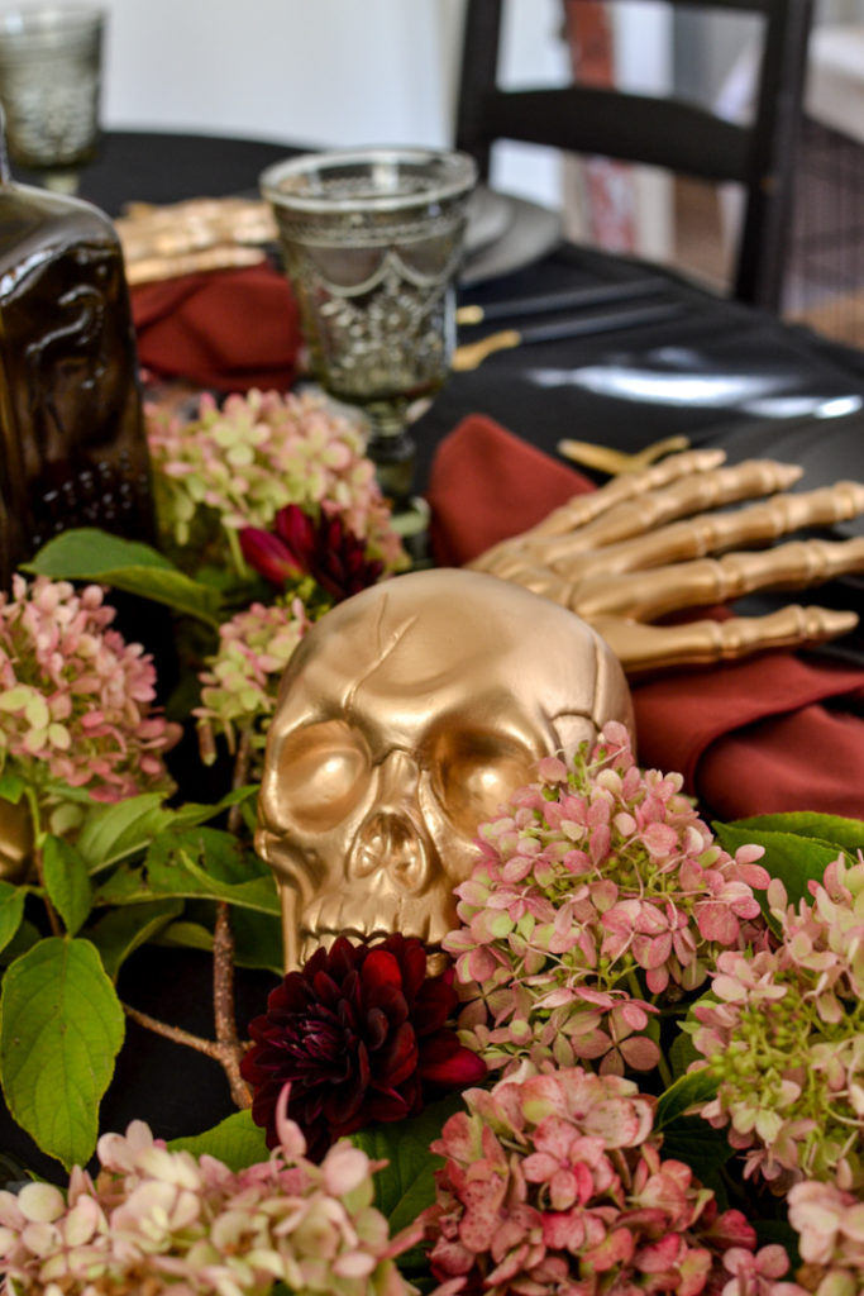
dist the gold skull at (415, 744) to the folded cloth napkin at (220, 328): 552 mm
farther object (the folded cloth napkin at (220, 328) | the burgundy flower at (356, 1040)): The folded cloth napkin
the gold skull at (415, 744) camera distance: 667 mm
